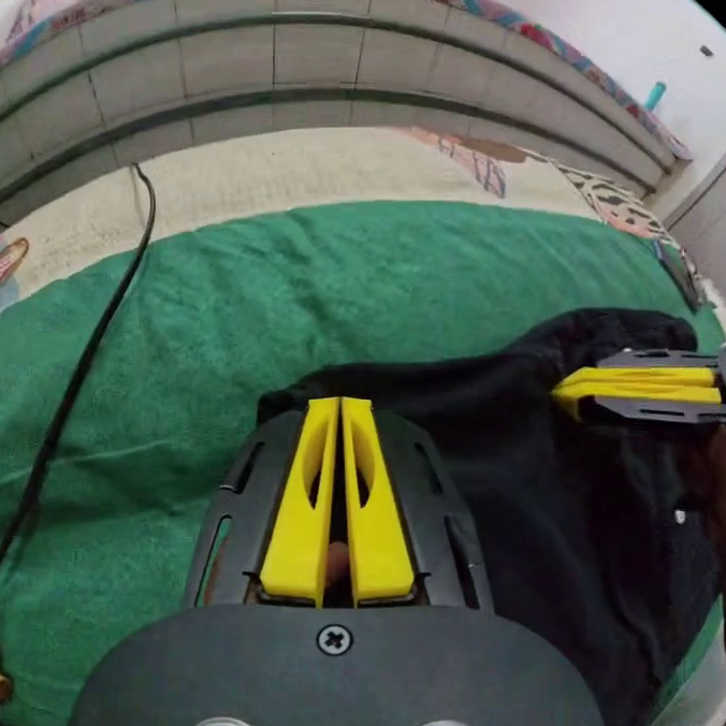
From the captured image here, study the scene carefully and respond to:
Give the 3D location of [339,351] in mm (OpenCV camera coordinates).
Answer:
(-15, -7, 191)

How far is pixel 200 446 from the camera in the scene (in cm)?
15.7

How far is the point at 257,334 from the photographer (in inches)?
7.30

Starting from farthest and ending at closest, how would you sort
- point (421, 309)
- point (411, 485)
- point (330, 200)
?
point (330, 200), point (421, 309), point (411, 485)

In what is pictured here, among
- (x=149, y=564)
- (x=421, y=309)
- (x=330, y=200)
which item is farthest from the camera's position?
(x=330, y=200)

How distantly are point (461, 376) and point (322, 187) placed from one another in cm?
24.1

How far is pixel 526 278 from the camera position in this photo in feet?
0.845

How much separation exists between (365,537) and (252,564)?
2.9 cm

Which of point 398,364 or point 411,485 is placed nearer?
point 411,485

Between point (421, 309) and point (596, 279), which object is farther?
point (596, 279)

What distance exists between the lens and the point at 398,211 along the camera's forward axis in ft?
0.853

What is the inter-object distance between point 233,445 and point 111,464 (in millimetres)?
82

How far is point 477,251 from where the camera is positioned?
0.842ft

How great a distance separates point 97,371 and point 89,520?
0.099 m

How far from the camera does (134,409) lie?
151 mm

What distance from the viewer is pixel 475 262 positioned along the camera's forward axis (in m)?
0.249

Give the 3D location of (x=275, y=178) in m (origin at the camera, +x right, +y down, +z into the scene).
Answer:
(-0.091, -0.203, 0.293)

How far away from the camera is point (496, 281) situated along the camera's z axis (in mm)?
245

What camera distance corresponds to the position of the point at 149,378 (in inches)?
6.29

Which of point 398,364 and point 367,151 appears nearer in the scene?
point 398,364

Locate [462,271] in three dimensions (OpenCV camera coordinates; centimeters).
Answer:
(8.1, -7.7, 24.0)

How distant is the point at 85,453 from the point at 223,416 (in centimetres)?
9.8

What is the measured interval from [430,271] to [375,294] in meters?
0.054
